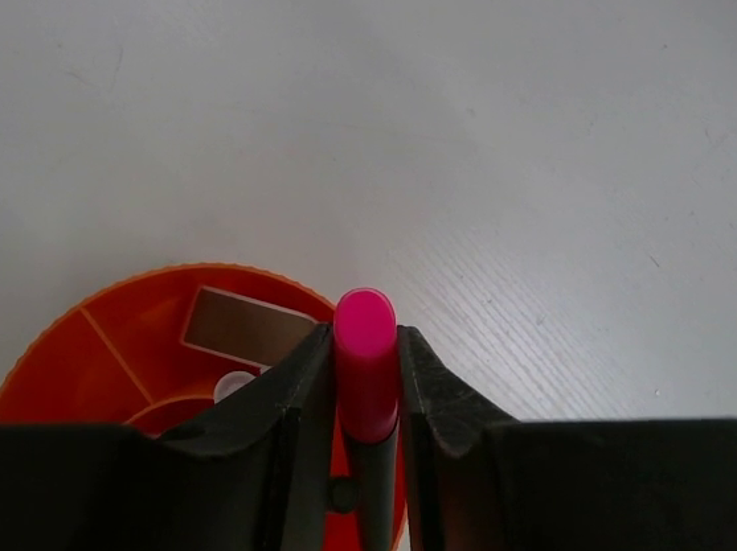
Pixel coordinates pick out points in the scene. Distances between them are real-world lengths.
What's the spatial distance between the spot at pixel (614, 391) and the spot at pixel (353, 70)?
Answer: about 248 mm
Camera distance of the pink-capped black highlighter?
Answer: about 127 mm
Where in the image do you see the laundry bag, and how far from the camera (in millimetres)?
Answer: No laundry bag in view, so I can't say.
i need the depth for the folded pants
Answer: No folded pants in view, so I can't say.
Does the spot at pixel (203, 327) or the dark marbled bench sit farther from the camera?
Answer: I can't find the dark marbled bench in this picture.
